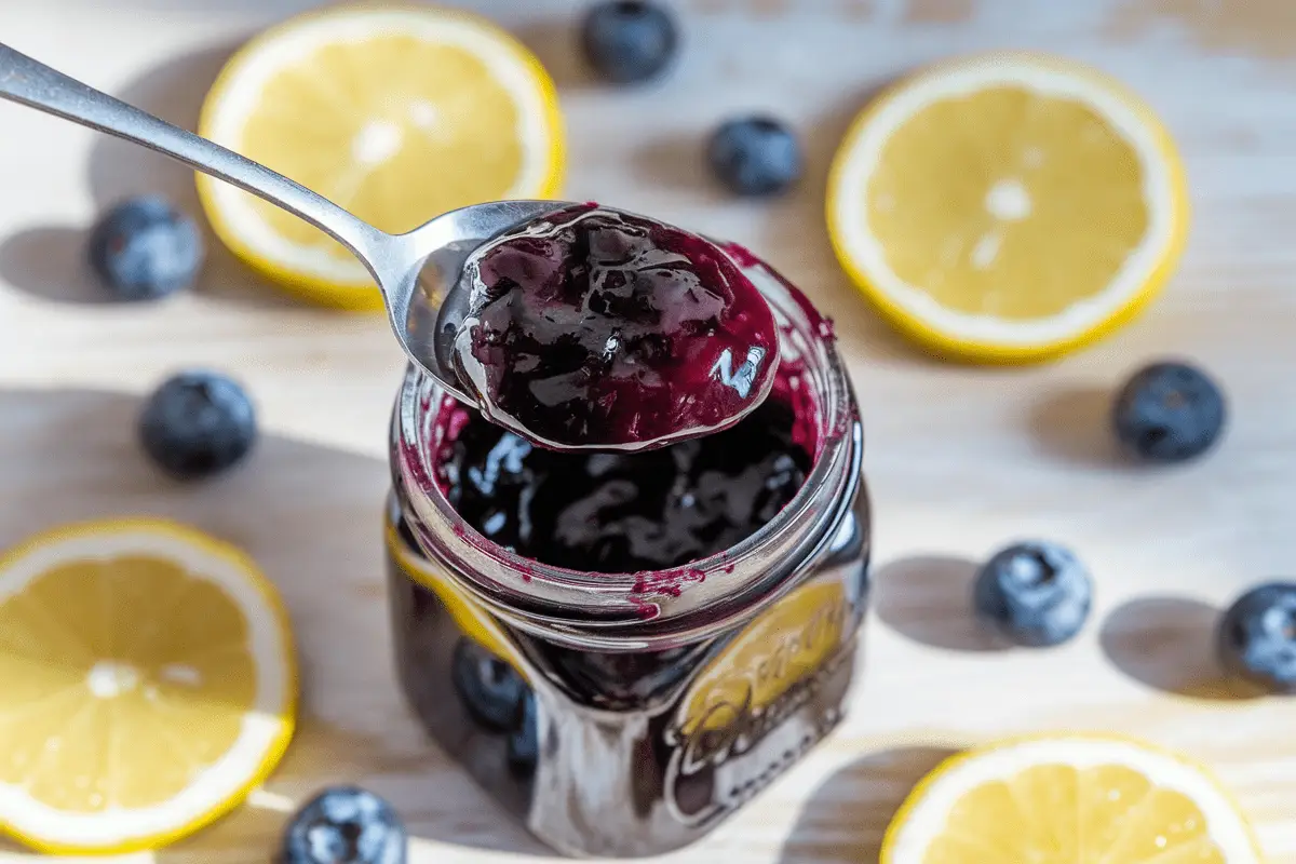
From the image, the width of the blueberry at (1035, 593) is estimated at 1.7 centimetres.
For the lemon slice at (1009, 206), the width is 5.8 centimetres.
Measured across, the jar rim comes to 5.5 centimetres.
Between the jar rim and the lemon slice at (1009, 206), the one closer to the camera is the jar rim.
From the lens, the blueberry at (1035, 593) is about 35.9 centimetres away.
